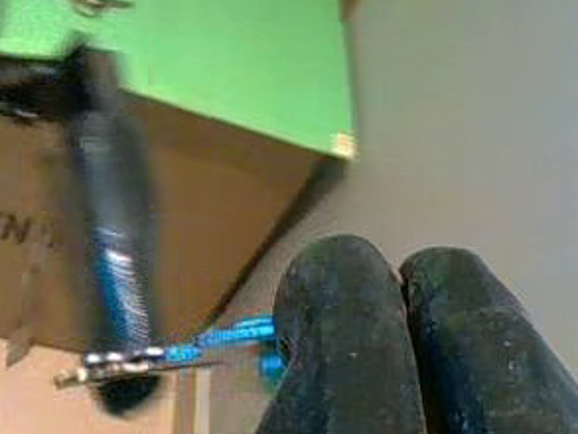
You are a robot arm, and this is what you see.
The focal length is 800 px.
Measured from the camera, the farther of the point at (312, 336) and the point at (137, 14) is the point at (137, 14).
Relative to the point at (290, 373), the point at (6, 95) is further back by 0.118 m.
The distance between the lens and the point at (249, 129) is 0.727 m.
Relative to the camera, the point at (310, 48) sits at a depth of 0.815 m.
The depth at the point at (405, 389) is 0.068 m.
Taking depth into account, the point at (405, 389) and the point at (310, 48) are 0.771 m apart.
